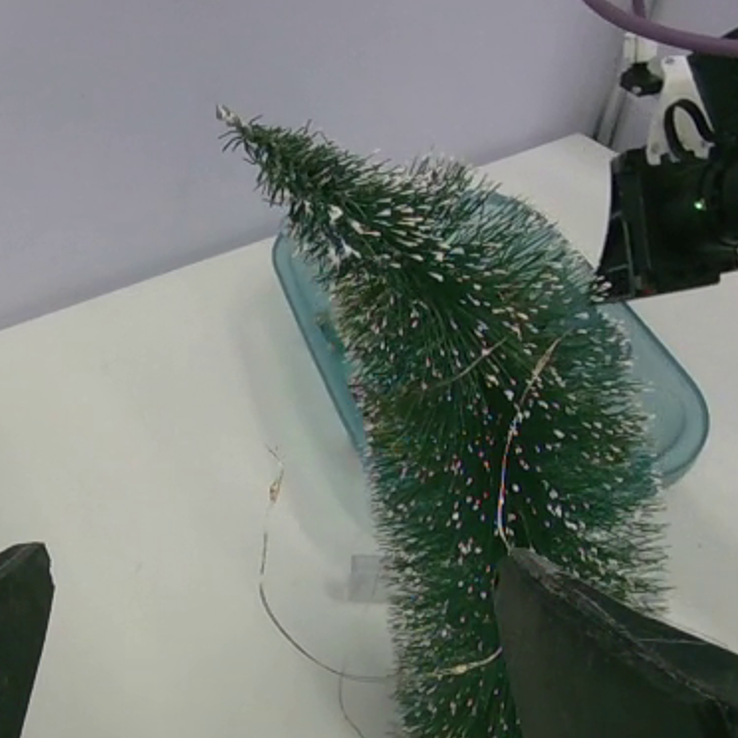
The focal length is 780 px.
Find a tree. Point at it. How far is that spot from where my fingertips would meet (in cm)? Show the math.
Where the fingertips would meet: pixel (267, 569), depth ~ 14.9 cm
Tree: pixel (496, 393), depth ~ 22.4 cm
Ahead = object depth - fingertip depth = 22.4 - 14.9 = 7.5 cm
Right of the fingertips ~ 6.7 cm
Down from the fingertips ~ -4.1 cm
Distance = sqrt(ahead**2 + right**2 + down**2) = sqrt(7.5**2 + 6.7**2 + (-4.1)**2) = 10.9 cm
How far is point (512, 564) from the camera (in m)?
0.14
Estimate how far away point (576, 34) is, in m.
0.87
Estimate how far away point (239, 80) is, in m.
0.70
